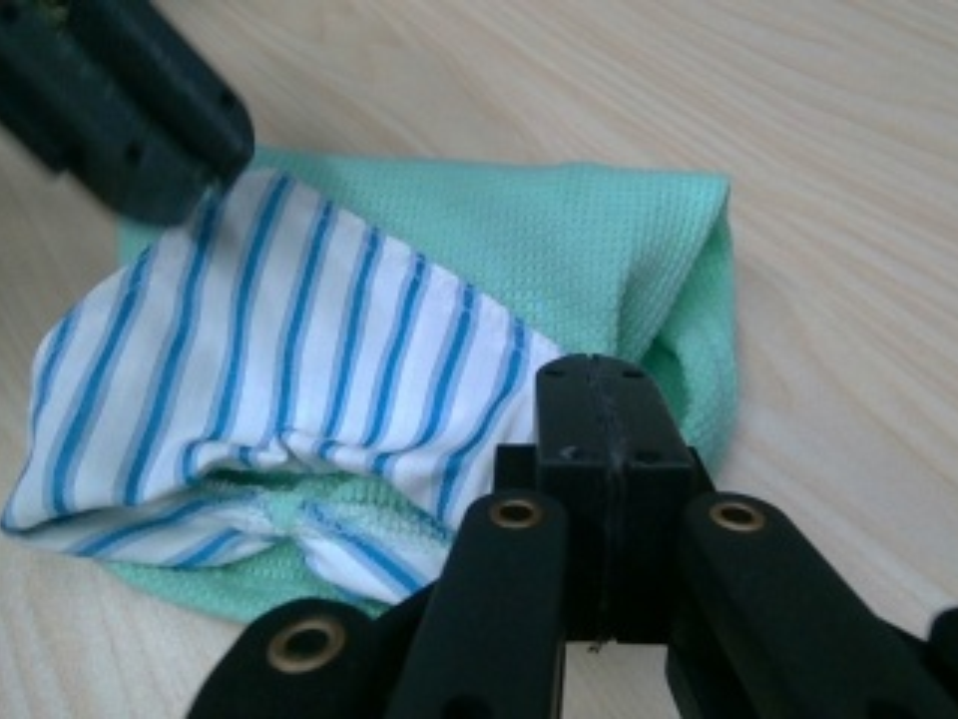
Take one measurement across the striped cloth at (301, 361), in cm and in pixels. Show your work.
Actual span ≈ 8.9 cm
Opposite edges: (181, 565), (380, 231)
Span in pixels = √((380 - 181)² + (565 - 231)²) = 389 px
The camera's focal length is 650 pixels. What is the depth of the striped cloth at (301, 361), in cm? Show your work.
Depth = focal length · actual span / span in pixels = 650 · 8.9 / 389 = 14.9 cm
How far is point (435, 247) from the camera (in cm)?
15.8
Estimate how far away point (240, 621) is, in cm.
14.4
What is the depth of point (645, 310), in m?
0.152
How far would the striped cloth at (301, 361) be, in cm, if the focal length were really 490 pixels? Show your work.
Depth = focal length · actual span / span in pixels = 490 · 8.9 / 389 = 11.2 cm
